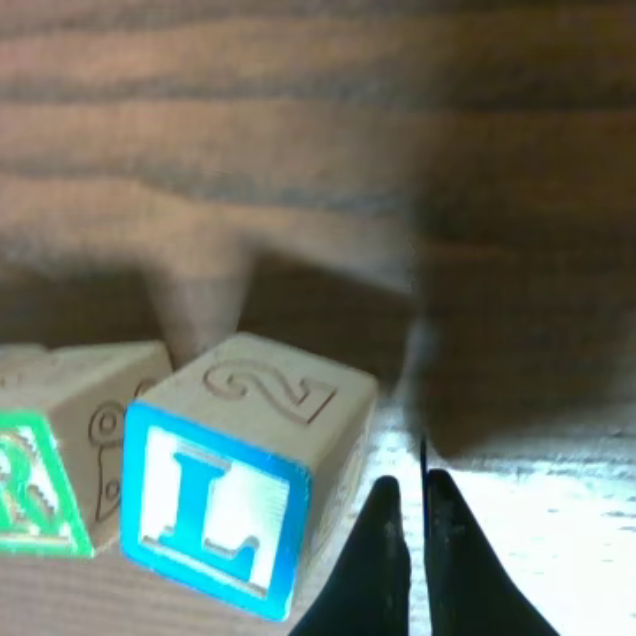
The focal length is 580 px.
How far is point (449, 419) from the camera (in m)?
0.103
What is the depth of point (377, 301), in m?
0.100
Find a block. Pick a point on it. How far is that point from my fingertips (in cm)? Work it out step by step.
Where the fingertips would meet: pixel (396, 525), depth ≈ 9.5 cm
Block: pixel (248, 426), depth ≈ 8.2 cm
Forward = object depth - fingertip depth = 8.2 - 9.5 = -1.3 cm
Right of the fingertips ≈ -2.1 cm
Down from the fingertips ≈ -1.9 cm
Straight-line distance = √(forward² + right² + down²) = √((-1.3)² + (-2.1)² + (-1.9)²) = 3.1 cm
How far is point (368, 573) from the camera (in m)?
0.066
